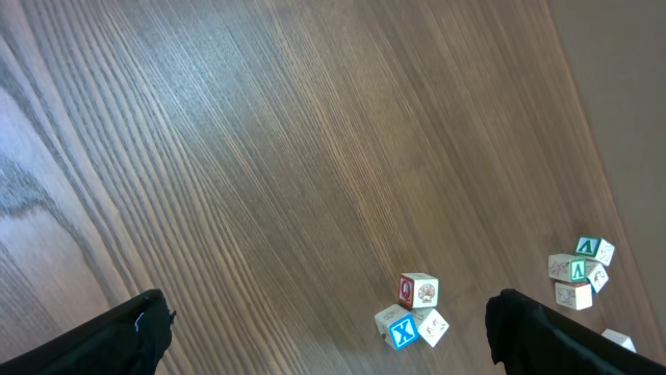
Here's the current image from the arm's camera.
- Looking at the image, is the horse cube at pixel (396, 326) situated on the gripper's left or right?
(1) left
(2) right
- 2
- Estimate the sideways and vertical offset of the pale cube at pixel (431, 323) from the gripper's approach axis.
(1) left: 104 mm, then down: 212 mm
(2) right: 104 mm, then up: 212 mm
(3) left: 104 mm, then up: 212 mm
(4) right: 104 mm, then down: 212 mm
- 4
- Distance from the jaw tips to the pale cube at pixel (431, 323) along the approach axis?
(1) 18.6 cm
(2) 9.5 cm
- 1
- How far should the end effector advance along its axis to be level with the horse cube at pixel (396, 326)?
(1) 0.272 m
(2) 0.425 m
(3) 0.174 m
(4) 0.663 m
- 3
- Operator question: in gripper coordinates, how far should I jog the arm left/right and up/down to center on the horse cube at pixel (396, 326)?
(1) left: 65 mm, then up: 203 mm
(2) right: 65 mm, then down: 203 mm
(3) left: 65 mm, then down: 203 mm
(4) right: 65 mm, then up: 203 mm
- 2
